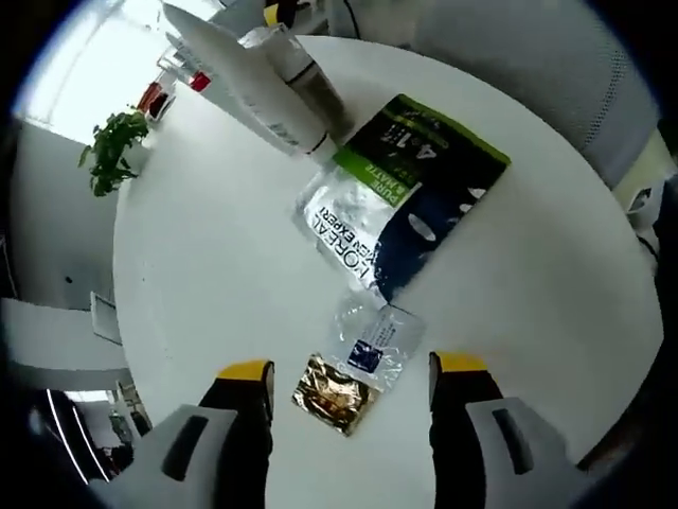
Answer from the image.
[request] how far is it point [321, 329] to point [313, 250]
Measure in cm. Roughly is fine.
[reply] Somewhere around 6 centimeters.
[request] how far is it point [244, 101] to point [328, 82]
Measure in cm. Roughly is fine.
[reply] Somewhere around 7 centimeters.
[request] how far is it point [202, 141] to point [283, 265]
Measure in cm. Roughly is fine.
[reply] Somewhere around 32 centimeters.
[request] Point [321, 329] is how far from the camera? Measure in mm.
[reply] The camera is 169 millimeters from point [321, 329].
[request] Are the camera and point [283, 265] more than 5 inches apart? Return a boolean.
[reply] True
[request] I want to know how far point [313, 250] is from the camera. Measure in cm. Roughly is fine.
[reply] Estimated at 18 centimeters.
